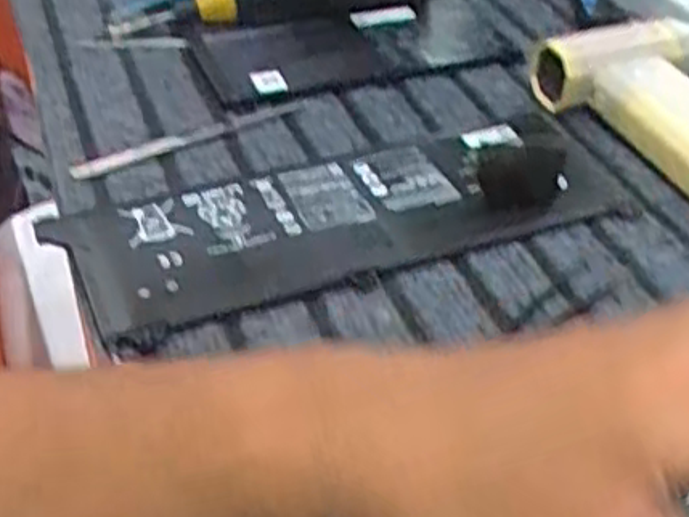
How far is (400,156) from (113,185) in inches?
5.69

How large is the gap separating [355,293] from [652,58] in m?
0.225

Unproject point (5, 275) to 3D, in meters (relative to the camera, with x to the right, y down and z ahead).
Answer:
(-0.215, 0.011, 0.589)

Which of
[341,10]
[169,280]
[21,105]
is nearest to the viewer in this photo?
[169,280]

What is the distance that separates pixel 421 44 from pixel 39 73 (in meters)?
0.249

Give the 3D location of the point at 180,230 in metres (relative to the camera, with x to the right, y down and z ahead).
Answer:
(-0.074, -0.013, 0.420)

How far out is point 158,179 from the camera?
0.450m

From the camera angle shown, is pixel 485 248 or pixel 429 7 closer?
pixel 485 248

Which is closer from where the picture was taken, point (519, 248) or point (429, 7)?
point (519, 248)

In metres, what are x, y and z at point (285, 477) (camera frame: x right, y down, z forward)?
(-0.014, 0.050, 0.214)

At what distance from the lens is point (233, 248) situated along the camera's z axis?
414mm

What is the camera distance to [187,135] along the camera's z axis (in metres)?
0.497

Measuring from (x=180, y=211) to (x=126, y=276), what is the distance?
4.7 cm

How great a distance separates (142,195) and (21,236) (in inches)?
7.71

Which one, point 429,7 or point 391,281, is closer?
point 391,281

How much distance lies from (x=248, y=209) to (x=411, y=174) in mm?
85

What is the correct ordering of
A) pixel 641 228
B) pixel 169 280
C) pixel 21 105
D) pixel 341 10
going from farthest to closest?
pixel 21 105
pixel 341 10
pixel 641 228
pixel 169 280

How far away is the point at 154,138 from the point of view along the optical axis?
48.8 cm

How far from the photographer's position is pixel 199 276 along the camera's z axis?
1.291ft

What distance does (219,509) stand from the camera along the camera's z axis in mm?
226

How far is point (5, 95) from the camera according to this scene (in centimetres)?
79.8

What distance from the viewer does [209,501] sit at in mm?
226

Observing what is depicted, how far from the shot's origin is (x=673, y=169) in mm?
463
